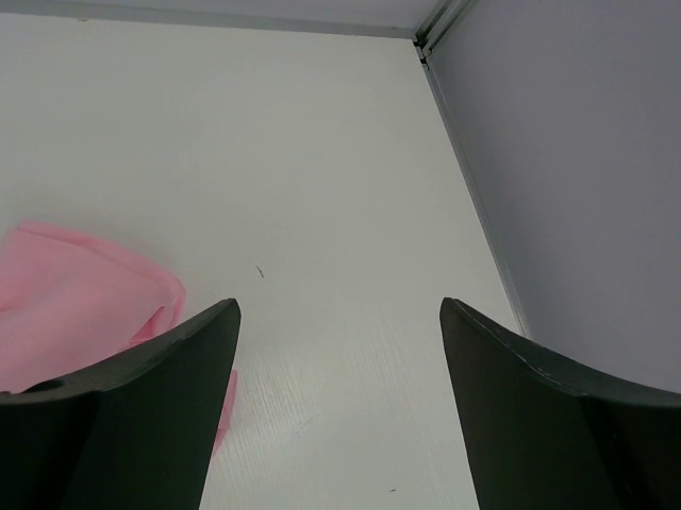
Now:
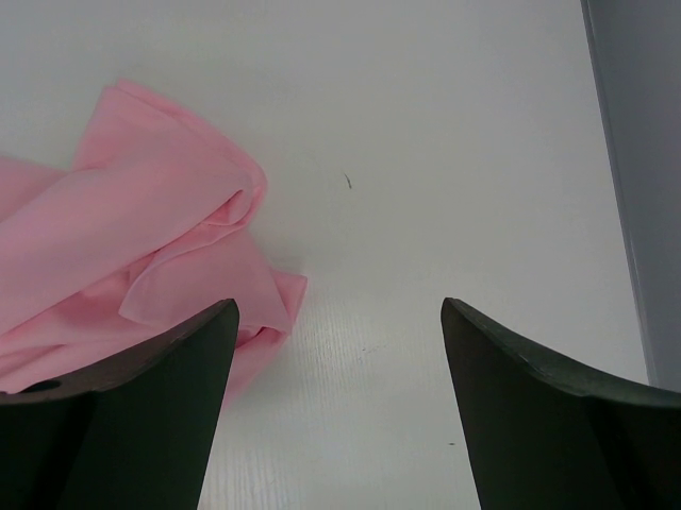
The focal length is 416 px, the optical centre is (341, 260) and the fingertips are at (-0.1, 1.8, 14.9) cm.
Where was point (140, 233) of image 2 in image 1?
[66, 365]
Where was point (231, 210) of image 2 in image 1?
[155, 325]
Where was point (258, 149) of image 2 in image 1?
[171, 260]
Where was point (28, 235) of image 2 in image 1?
out of view
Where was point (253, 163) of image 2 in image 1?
[169, 275]
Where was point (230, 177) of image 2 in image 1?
[150, 294]
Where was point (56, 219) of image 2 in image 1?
out of view
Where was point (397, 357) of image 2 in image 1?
[330, 423]
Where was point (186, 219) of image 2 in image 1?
[112, 342]
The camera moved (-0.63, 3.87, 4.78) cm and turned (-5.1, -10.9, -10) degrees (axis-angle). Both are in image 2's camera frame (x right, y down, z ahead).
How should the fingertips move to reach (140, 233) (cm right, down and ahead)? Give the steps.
Same point in image 1: (66, 365)
Lens distortion: small
With the camera's turn undone = (66, 365) rotated by (5.1, 10.9, 10) degrees = (161, 281)
Disparity in y = 281 − 233 = 48 px
Pixels from centre = 281 − 260 = 21 px
Depth = (focal length × move down − pixels from centre × move ahead) / disparity = (416 × 3.87 − 21 × 4.78) / 48 = (1609.92 − 100.38) / 48 = 1509.54 / 48 = 31.4 cm
Right of the camera = (x − centre x) × depth / focal length = (140 − 341) × 31.4 / 416 = -15.2 cm
Down from the camera = (y − centre y) × depth / focal length = (233 − 260) × 31.4 / 416 = -2.0 cm
From the fingertips = (right, down, depth) − fingertips = (-15.2, -2.0, 31.4) − (-0.1, 1.8, 14.9) = (-15.1, -3.8, 16.5) cm
If I closed now, would that point be between the fingertips? no
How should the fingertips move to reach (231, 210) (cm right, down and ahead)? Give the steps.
Same point in image 1: (155, 325)
Lens distortion: small
With the camera's turn undone = (155, 325) rotated by (5.1, 10.9, 10) degrees = (239, 260)
Disparity in y = 260 − 210 = 50 px
Pixels from centre = 260 − 260 = 0 px
Depth = (focal length × move down − pixels from centre × move ahead) / disparity = (416 × 3.87 − 0 × 4.78) / 50 = (1609.92 − 0) / 50 = 1609.92 / 50 = 32.2 cm
Right of the camera = (x − centre x) × depth / focal length = (231 − 341) × 32.2 / 416 = -8.5 cm
Down from the camera = (y − centre y) × depth / focal length = (210 − 260) × 32.2 / 416 = -3.9 cm
From the fingertips = (right, down, depth) − fingertips = (-8.5, -3.9, 32.2) − (-0.1, 1.8, 14.9) = (-8.4, -5.7, 17.3) cm
If I closed now, would that point be between the fingertips? no
